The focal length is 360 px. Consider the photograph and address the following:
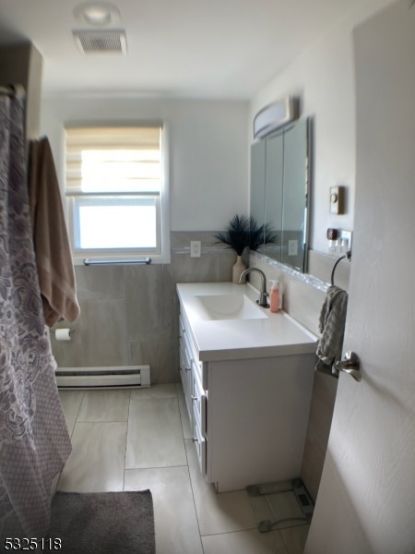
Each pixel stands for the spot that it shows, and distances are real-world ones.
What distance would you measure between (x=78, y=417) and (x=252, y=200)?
197 cm

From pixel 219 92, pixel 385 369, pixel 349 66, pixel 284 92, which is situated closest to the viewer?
pixel 385 369

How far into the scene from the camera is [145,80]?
7.21 feet

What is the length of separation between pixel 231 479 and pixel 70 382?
61.6 inches

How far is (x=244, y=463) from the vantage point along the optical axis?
1.77 m

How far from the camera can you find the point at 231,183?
270 cm

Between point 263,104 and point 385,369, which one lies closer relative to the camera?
point 385,369

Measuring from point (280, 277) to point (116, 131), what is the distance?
5.14 ft

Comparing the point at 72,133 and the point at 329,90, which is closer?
the point at 329,90

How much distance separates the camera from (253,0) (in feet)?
4.42

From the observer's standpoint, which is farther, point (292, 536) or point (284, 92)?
point (284, 92)

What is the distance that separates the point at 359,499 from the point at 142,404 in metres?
1.81

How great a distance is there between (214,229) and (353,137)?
146cm

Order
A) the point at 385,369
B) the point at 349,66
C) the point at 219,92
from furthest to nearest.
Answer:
the point at 219,92
the point at 349,66
the point at 385,369

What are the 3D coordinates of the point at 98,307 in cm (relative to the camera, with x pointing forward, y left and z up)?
(272, 84, -23)

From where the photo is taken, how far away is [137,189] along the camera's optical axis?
262cm

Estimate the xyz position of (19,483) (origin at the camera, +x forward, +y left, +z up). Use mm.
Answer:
(1404, 741, -814)

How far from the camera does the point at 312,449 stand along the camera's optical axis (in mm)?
1761

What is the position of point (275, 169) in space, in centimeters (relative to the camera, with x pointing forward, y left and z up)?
(215, -41, 65)

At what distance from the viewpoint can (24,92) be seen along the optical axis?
1630mm

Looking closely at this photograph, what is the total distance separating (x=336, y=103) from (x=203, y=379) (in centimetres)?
132

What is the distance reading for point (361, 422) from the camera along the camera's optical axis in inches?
43.0

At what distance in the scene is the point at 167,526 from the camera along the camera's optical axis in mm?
1613
